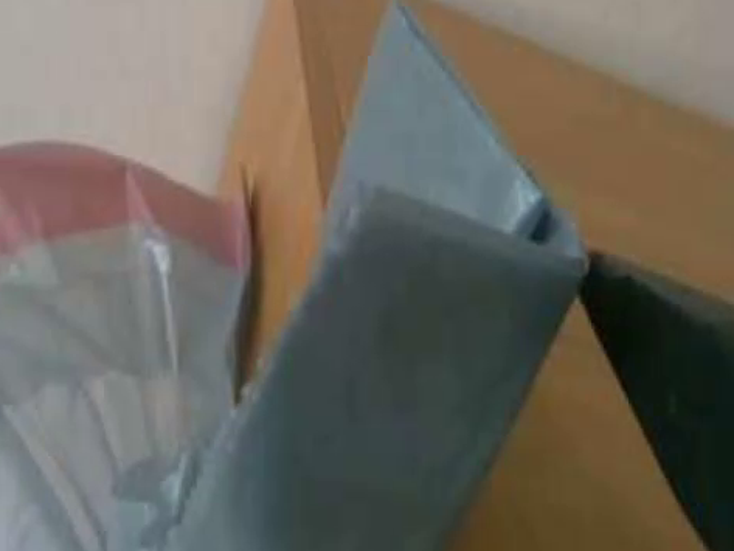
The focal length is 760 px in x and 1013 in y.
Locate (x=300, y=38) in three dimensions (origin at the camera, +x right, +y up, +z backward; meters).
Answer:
(-0.026, 0.068, -0.289)

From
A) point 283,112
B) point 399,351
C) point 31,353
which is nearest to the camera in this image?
point 399,351

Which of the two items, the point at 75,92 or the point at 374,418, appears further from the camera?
the point at 75,92

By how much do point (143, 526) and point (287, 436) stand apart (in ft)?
0.41

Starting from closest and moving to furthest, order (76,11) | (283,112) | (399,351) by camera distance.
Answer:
(399,351) < (283,112) < (76,11)

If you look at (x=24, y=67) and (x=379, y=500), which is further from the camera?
(x=24, y=67)

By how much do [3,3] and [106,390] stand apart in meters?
0.21

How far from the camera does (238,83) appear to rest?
15.47 inches

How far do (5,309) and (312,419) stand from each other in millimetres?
139

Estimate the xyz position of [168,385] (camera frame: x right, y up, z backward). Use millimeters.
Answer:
(-62, -26, -233)

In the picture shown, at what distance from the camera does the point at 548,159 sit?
0.32m

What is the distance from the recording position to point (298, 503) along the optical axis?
107 mm

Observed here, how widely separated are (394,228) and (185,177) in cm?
34.2

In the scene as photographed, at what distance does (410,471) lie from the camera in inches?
4.21

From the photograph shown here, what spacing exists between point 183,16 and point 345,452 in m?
0.30

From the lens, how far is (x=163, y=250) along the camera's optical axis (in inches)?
9.55

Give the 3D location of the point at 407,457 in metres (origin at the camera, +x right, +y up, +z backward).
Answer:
(0.005, -0.018, -0.106)

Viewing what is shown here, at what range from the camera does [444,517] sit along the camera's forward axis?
0.11 meters

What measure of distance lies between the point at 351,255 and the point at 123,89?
1.070ft

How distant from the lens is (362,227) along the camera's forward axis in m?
0.09

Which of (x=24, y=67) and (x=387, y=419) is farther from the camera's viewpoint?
(x=24, y=67)

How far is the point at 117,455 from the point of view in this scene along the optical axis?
0.21m

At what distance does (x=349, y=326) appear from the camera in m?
0.09
